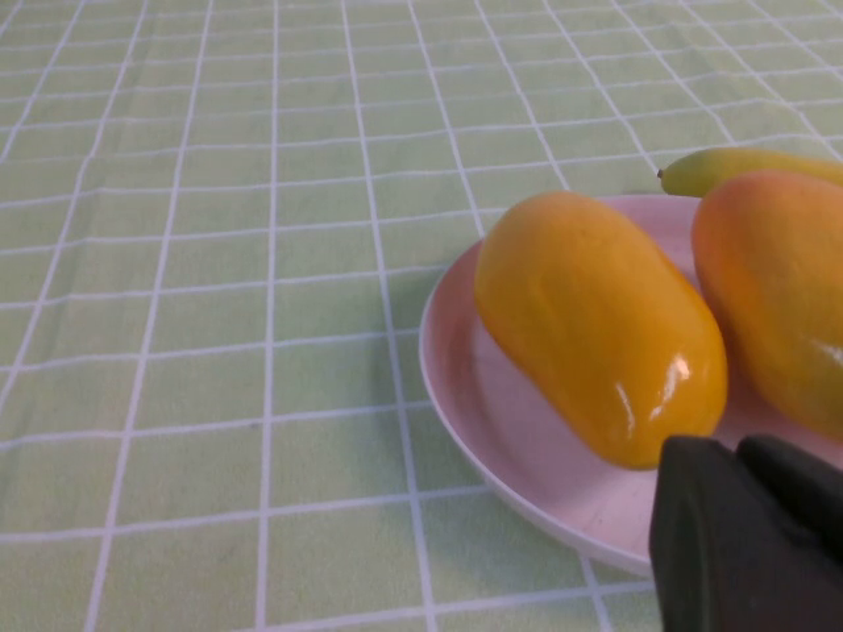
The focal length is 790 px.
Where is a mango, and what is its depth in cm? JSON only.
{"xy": [581, 299], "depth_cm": 24.5}
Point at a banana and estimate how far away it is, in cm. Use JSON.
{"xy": [694, 174], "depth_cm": 35.2}
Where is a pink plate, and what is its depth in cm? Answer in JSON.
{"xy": [593, 503], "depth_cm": 25.1}
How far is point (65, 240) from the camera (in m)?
0.368
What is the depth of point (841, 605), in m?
0.067
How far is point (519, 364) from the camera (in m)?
0.262
